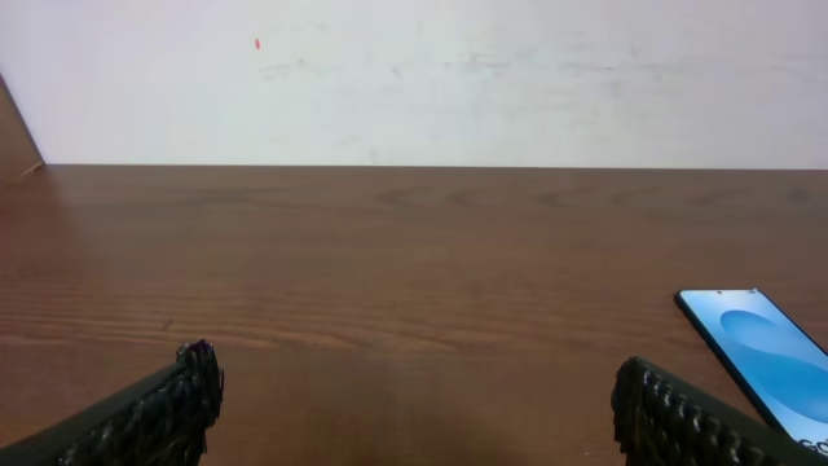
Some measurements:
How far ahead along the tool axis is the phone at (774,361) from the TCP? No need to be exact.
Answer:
approx. 16 cm
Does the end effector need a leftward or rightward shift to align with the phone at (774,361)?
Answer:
right
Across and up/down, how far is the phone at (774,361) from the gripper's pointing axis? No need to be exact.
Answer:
right by 26 cm, down by 14 cm
